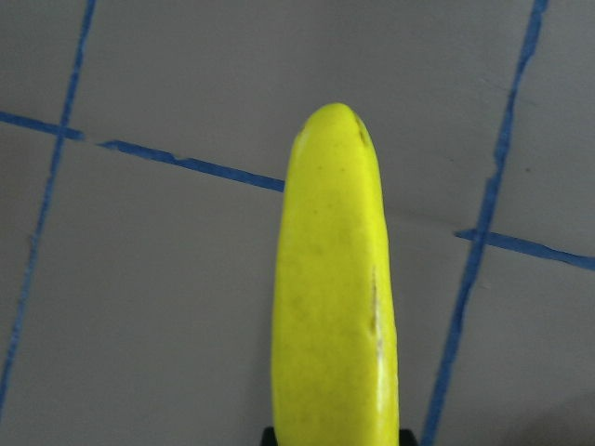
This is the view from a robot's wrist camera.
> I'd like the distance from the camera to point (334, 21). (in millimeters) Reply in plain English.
In this image, the depth of point (334, 21) is roughly 365 millimeters.
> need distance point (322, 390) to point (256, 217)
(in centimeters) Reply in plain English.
The estimated distance from point (256, 217) to point (322, 390) is 27.2 centimeters.
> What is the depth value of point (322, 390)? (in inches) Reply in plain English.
The depth of point (322, 390) is 4.3 inches.
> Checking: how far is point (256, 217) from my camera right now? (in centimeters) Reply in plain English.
The depth of point (256, 217) is 37.5 centimeters.
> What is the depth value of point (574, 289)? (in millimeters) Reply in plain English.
From the viewpoint of this photo, point (574, 289) is 316 millimeters away.
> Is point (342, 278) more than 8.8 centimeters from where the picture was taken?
Yes
